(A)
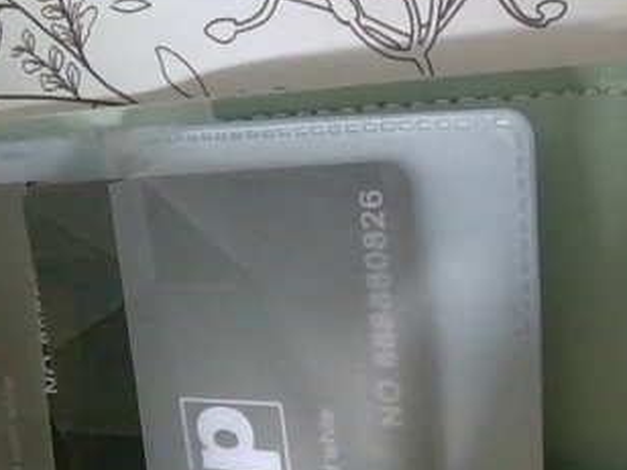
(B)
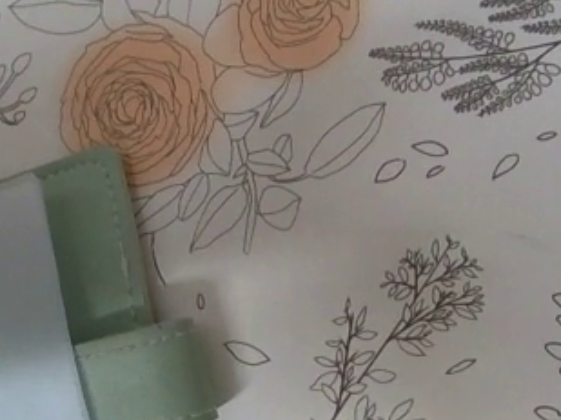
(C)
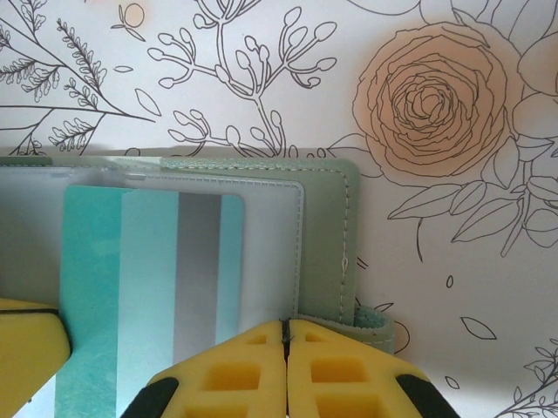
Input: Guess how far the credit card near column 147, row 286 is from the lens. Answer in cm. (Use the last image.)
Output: It's about 9.9 cm away.
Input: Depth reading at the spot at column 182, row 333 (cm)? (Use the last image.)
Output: Its depth is about 9.9 cm.
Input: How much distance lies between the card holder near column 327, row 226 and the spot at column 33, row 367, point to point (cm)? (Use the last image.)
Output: They're about 8.8 cm apart.
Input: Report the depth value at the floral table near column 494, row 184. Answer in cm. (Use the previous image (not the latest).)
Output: I'd estimate 14.0 cm.
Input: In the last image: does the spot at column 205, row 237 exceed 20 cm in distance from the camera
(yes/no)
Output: No
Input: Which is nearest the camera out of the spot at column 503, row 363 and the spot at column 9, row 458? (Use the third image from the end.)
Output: The spot at column 503, row 363 is the nearer one.
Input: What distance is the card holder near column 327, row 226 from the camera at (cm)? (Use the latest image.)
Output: That's 9.2 cm.
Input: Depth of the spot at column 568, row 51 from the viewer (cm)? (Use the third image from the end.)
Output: 8.9 cm or so.
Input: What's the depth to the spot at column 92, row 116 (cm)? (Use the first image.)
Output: It's roughly 12.2 cm from the lens.
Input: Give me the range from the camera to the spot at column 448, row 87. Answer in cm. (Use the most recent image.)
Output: That's 8.5 cm.
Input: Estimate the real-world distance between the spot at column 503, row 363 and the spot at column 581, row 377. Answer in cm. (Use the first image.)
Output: Best guess: 0.9 cm.
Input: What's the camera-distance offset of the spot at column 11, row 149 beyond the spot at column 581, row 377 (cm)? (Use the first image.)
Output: Roughly 3.3 cm farther from the camera.
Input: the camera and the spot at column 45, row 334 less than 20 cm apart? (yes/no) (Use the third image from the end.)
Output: Yes
